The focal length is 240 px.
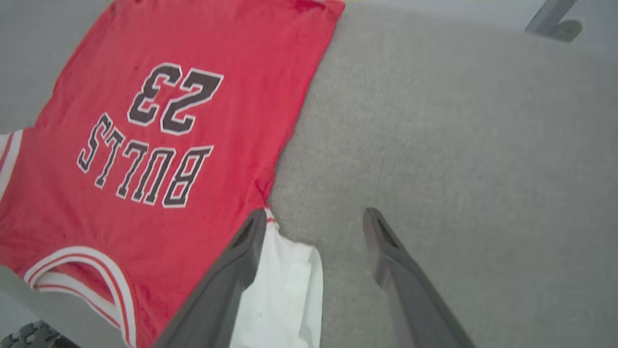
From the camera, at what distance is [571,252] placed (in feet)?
0.614

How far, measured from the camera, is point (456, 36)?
0.277 m

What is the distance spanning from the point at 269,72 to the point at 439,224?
9.25 inches

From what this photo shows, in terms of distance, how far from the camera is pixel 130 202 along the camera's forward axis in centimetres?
24.9

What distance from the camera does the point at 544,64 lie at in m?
0.255

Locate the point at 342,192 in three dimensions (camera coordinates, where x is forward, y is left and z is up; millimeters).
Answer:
(221, -32, -17)

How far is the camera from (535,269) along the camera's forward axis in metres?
0.187

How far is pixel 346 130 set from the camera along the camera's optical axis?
239mm

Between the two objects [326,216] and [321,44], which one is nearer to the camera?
[326,216]

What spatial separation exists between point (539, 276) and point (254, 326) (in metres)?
0.235

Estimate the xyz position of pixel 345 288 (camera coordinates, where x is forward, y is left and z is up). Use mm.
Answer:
(201, -32, -96)

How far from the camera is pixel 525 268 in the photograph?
0.188m

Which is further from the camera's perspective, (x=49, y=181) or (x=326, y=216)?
(x=49, y=181)

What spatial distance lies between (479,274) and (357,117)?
174 millimetres

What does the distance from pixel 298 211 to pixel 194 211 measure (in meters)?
0.104

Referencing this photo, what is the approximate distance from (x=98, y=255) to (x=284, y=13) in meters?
0.346

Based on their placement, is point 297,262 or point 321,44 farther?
point 321,44

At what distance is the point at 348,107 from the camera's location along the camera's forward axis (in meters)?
0.248

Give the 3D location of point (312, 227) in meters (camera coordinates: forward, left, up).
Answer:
(0.216, -0.004, -0.049)

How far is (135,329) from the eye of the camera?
0.217m

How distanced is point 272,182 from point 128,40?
0.315m
